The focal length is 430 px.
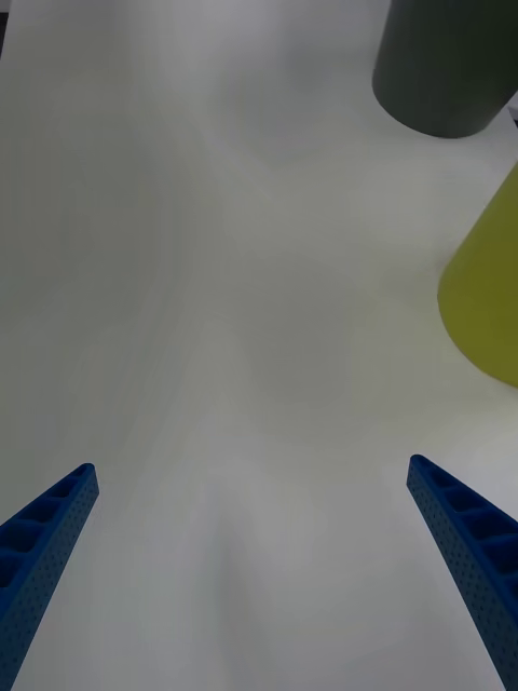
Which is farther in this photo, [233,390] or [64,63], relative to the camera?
[64,63]

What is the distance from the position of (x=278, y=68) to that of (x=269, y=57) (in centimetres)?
2.3

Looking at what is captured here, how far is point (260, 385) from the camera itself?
35.6 centimetres

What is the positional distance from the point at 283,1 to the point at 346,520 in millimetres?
686

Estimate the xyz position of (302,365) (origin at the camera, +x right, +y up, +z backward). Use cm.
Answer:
(4.2, -1.4, -36.9)

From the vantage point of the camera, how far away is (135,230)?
1.322ft

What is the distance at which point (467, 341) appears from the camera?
0.392 meters

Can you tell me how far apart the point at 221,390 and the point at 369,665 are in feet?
0.726

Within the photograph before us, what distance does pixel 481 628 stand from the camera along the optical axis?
0.115 metres

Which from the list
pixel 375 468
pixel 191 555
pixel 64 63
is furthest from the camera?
pixel 64 63

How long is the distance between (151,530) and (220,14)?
64.8 centimetres

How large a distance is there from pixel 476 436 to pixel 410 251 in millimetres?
198

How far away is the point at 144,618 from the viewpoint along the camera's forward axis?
274 millimetres

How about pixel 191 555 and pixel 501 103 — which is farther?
pixel 501 103

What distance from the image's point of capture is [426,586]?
1.035ft

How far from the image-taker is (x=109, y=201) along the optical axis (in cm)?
41.2

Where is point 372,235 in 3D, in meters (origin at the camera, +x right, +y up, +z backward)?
(0.124, 0.119, -0.446)

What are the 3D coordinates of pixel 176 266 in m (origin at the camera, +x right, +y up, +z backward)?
(-0.072, 0.077, -0.395)

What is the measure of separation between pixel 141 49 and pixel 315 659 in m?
0.653

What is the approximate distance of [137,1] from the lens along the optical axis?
55.7 centimetres

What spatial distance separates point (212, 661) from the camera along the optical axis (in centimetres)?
27.2

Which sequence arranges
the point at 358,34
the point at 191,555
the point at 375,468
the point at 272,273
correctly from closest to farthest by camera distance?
the point at 191,555 < the point at 375,468 < the point at 272,273 < the point at 358,34

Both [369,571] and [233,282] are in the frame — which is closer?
[369,571]
